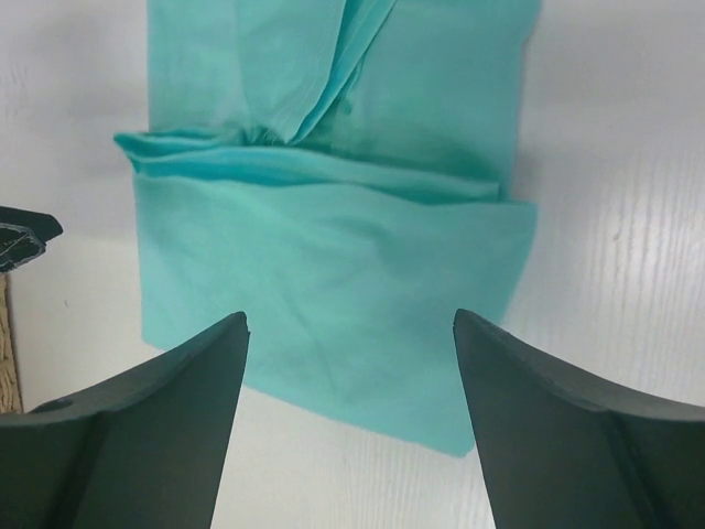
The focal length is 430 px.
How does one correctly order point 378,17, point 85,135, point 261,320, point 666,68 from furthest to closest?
point 85,135 > point 261,320 > point 378,17 > point 666,68

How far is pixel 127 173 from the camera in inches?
12.88

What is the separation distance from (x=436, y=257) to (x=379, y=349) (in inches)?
2.74

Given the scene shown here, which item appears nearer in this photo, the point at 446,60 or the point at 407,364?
the point at 446,60

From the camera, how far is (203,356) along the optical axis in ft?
0.33

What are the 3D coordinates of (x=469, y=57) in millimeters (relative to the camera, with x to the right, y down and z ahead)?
(58, -113, 215)

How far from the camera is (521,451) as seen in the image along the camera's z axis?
0.09 meters

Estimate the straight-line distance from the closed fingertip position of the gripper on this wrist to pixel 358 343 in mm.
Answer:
120

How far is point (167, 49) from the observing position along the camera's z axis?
11.36 inches

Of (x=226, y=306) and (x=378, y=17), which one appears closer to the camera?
(x=378, y=17)

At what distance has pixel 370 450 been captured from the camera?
0.946 ft

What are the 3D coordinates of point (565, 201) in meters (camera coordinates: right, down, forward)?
(0.110, -0.038, 0.218)

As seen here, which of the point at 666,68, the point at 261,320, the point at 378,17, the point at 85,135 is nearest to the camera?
the point at 666,68

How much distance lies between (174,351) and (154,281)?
262mm

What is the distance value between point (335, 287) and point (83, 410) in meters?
0.20

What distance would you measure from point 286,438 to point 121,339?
0.602 feet

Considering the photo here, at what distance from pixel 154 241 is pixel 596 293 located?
1.017ft

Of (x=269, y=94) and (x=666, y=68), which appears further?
(x=269, y=94)

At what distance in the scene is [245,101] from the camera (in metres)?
0.27

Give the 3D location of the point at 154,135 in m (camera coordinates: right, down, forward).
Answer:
(-0.148, -0.100, 0.294)

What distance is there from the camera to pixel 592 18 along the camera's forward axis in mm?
199

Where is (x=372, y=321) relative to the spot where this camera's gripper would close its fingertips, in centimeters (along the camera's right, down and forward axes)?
(1.0, 1.3, 11.0)

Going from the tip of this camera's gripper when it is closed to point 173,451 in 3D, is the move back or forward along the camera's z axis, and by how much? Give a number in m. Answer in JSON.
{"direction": "back", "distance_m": 0.065}

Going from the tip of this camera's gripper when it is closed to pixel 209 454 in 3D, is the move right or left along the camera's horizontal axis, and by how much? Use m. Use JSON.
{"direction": "left", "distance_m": 0.037}

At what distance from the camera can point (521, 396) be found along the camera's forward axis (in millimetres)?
88

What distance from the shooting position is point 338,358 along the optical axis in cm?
27.4

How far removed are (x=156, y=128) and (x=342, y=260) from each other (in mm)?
178
